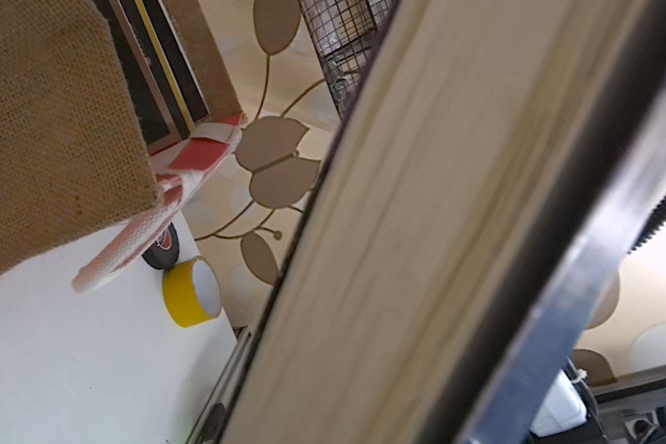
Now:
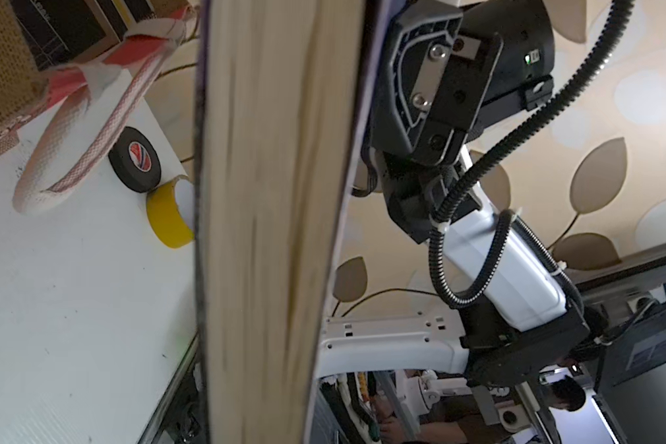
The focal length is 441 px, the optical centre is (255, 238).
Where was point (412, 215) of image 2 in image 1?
moved
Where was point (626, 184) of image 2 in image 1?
[620, 306]
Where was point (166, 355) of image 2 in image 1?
[169, 441]
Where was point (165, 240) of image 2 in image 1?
[178, 319]
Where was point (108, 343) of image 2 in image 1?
[117, 423]
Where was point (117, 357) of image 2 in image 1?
[124, 439]
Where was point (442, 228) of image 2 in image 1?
moved
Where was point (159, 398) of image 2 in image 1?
out of view
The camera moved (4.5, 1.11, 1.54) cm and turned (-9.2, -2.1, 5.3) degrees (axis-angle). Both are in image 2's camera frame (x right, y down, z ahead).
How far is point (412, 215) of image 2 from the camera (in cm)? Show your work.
In image 1: it moved, so can't triangulate
Depth ≈ 34.0 cm
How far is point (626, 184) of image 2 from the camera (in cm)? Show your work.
In image 1: (620, 306)
Lens distortion: small
Corrected for the turn = (620, 306) rotated by (9.2, 2.1, -5.3) degrees = (647, 200)
Disparity in x = 647 - 626 = 21 px
Pixels from centre = 647 - 255 = 392 px
Depth = (focal length · move right - pixels from centre · move ahead) / disparity = (441 · 4.5 - 392 · 1.54) / 21 = (1984.5 - 603.68) / 21 = 1380.82 / 21 = 65.8 cm
